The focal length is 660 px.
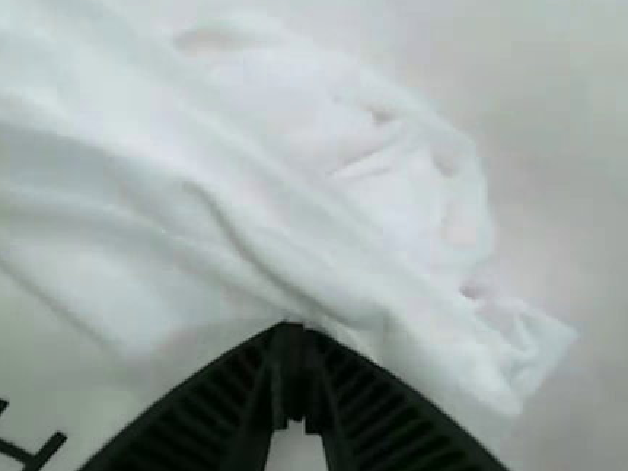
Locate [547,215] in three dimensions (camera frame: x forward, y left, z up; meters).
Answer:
(0.151, -0.054, 0.005)

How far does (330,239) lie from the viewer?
14.9cm

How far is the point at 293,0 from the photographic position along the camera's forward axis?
5.61 inches

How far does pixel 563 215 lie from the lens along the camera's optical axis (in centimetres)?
15.1

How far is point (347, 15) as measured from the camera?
0.467 ft

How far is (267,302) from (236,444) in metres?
0.050

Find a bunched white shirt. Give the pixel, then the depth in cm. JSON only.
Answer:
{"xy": [308, 180], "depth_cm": 14.7}

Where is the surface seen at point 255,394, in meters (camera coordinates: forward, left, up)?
(0.115, 0.010, -0.028)

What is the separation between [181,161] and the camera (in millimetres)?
145

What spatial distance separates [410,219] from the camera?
0.498 ft

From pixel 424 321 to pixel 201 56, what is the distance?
7.9cm

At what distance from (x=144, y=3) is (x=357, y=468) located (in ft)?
0.348

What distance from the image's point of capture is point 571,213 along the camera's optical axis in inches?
5.93

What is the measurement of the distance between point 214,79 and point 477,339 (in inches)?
3.33

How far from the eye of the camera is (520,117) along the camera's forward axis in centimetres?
14.6
